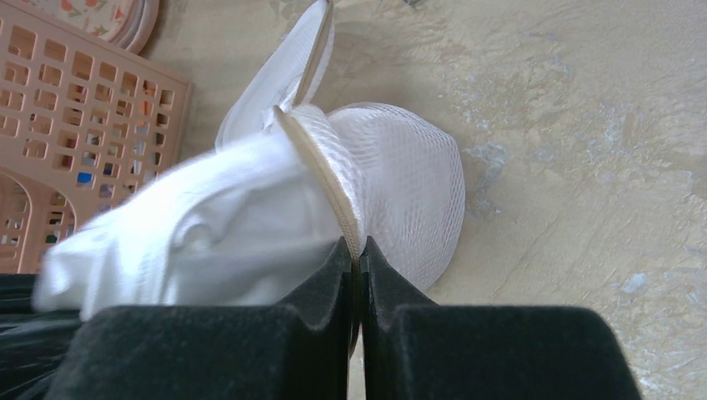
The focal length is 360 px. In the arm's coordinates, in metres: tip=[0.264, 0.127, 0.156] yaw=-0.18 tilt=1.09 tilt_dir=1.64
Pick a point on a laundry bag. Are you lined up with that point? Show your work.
Laundry bag: pixel (305, 192)
Going straight down, the gripper lands at: (399, 246)
Gap right in the picture ≈ -0.013 m
Gap up in the picture ≈ 0.019 m
Picture right, in the arm's axes = (cos(yaw), sin(yaw)) = (cos(-0.18), sin(-0.18)) = (0.984, -0.179)
Picture up, in the arm's axes = (-sin(yaw), cos(yaw)) = (0.179, 0.984)
Move = gap right × picture right + gap up × picture up = -0.013 × (0.984, -0.179) + 0.019 × (0.179, 0.984) = (-0.009, 0.021) m
New position = tip + move = (0.264, 0.127) + (-0.009, 0.021) = (0.255, 0.148) m
Distance to move = √((-0.009)² + 0.021²) = 0.023 m
Lined up (within 0.02 m)? 0.023 ≥ 0.02, so no
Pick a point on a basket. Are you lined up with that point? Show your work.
Basket: pixel (94, 104)
Going straight down, the gripper lands at: (399, 246)
Gap right in the picture ≈ -0.284 m
Gap up in the picture ≈ 0.130 m
Picture right, in the arm's axes = (cos(yaw), sin(yaw)) = (cos(-0.18), sin(-0.18)) = (0.984, -0.179)
Picture up, in the arm's axes = (-sin(yaw), cos(yaw)) = (0.179, 0.984)
Move = gap right × picture right + gap up × picture up = -0.284 × (0.984, -0.179) + 0.130 × (0.179, 0.984) = (-0.256, 0.179) m
New position = tip + move = (0.264, 0.127) + (-0.256, 0.179) = (0.008, 0.306) m
Distance to move = √((-0.256)² + 0.179²) = 0.312 m
Lined up (within 0.02 m)? 0.312 ≥ 0.02, so no
